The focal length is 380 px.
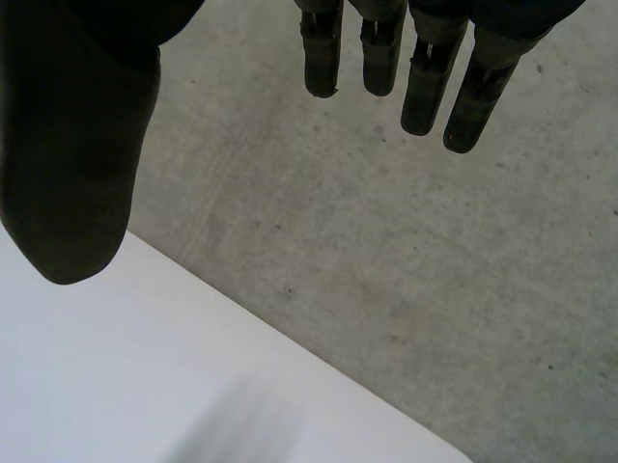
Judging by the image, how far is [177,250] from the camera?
28.96 inches

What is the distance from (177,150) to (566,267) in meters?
0.692

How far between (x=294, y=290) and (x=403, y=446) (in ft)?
0.989

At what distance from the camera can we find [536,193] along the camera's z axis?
0.587 meters

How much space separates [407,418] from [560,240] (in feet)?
1.272

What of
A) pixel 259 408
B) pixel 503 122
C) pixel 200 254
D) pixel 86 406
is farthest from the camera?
pixel 200 254

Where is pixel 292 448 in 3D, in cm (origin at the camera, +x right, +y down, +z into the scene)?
(-1.6, 26.8, 46.0)

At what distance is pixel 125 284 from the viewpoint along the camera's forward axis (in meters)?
0.586

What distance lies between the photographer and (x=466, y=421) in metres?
0.649

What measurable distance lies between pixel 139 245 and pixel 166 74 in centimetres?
32.3

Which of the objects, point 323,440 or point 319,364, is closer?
point 323,440

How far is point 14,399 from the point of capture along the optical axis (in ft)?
1.119

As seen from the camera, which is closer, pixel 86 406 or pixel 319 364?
pixel 86 406

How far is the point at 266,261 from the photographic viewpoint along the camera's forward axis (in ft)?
2.291

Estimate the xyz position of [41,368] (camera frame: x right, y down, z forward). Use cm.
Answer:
(-26.7, 14.2, 38.1)

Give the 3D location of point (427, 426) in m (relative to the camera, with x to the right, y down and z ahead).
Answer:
(0.214, 0.350, 0.664)

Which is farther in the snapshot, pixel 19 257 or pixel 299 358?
pixel 299 358

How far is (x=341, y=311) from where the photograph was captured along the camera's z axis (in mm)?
677

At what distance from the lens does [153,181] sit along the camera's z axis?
73.1 centimetres

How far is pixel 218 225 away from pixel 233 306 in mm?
152

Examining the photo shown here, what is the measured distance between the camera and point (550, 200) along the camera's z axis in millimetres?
583

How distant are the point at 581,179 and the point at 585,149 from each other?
45 millimetres

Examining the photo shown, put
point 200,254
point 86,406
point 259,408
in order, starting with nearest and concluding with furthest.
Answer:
point 86,406 → point 259,408 → point 200,254
